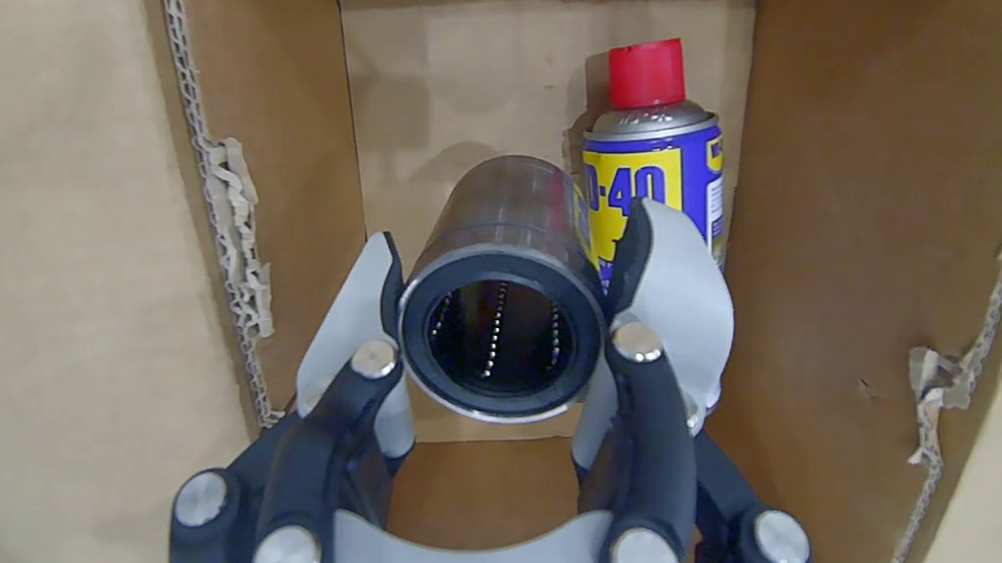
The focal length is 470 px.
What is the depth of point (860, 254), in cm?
18.8
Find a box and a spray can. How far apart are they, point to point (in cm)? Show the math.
Box: pixel (162, 81), depth ≈ 10.2 cm
Spray can: pixel (658, 146), depth ≈ 20.2 cm
Offset across the image ≈ 14.6 cm
Depth offset = 20.2 - 10.2 = 10.0 cm
Total distance = √(offset across the image² + depth offset²) = √(14.6² + 10.0²) = 17.7 cm
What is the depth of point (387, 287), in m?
0.107
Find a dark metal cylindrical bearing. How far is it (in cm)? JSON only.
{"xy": [500, 316], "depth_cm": 12.2}
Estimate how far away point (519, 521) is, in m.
0.273
